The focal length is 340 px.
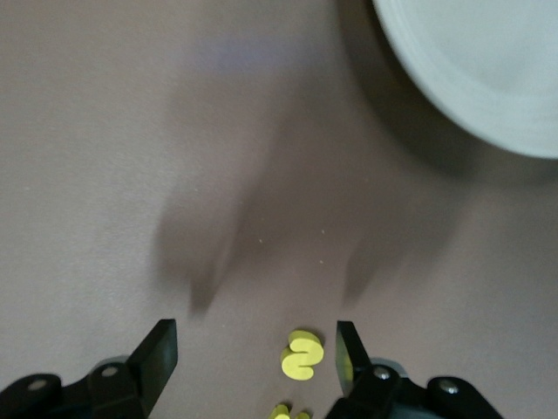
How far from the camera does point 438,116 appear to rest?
0.17m

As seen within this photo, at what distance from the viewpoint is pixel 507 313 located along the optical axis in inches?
7.76

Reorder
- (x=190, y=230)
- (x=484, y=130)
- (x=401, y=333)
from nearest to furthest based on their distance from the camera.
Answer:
1. (x=484, y=130)
2. (x=190, y=230)
3. (x=401, y=333)

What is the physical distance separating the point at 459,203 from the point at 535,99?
0.06 m

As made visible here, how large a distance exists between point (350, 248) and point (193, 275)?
0.273ft

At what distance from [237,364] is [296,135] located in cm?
12.7

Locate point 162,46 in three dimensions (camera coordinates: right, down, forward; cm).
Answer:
(-5.3, -7.4, 15.0)

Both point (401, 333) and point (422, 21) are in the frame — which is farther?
point (401, 333)

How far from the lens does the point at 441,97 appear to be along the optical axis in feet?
0.46

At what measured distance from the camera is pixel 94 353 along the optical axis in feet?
0.58

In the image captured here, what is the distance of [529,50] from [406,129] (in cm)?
6.8

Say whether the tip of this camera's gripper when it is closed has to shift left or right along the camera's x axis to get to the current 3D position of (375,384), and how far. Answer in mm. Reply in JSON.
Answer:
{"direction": "right", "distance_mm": 40}

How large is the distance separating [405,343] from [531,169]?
0.386 ft

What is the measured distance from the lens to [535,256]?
191 millimetres

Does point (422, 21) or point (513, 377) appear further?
point (513, 377)

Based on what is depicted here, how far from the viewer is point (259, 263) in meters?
0.17

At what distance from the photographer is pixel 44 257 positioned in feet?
0.54

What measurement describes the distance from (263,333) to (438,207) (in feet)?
0.38

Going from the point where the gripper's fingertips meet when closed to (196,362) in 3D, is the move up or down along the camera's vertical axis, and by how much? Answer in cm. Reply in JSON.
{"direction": "down", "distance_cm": 2.3}

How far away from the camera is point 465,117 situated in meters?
0.14

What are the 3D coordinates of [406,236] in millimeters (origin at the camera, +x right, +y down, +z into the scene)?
(67, 13, 180)

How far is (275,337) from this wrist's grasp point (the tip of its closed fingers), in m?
0.02

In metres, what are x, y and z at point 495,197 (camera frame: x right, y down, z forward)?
(0.116, -0.007, 0.181)

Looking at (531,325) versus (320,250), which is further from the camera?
(531,325)

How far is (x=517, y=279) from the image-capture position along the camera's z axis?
19.3cm

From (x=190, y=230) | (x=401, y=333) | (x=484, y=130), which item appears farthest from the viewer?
(x=401, y=333)

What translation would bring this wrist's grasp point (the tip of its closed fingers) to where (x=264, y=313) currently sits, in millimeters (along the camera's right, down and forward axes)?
(2, -5, 17)
